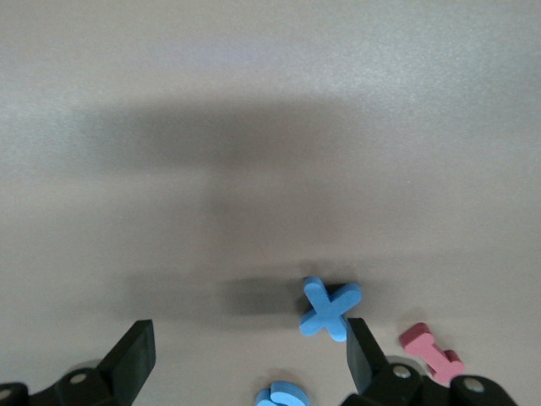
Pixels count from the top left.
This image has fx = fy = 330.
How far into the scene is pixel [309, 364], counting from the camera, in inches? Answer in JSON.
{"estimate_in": 7.3}

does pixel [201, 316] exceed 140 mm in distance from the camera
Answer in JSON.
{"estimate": true}

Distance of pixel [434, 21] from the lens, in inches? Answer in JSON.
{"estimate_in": 5.1}

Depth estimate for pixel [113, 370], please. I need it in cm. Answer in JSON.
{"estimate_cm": 11.3}

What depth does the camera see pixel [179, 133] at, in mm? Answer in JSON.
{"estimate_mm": 152}

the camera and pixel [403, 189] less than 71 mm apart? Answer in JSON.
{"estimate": false}

